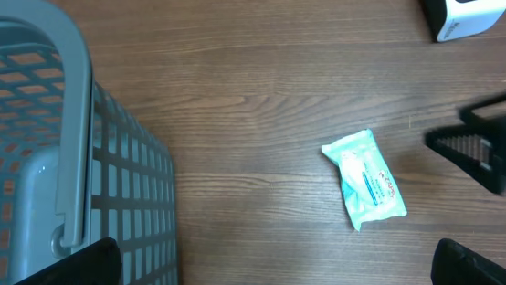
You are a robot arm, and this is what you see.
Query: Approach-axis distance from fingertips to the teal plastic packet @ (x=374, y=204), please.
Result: Roughly 26.1 centimeters.
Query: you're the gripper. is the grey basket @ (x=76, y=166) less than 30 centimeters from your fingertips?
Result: yes
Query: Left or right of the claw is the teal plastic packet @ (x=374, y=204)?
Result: Looks like right.
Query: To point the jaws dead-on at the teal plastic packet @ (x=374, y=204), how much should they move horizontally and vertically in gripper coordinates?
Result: You'd move 14.1 centimeters right and 17.1 centimeters down.
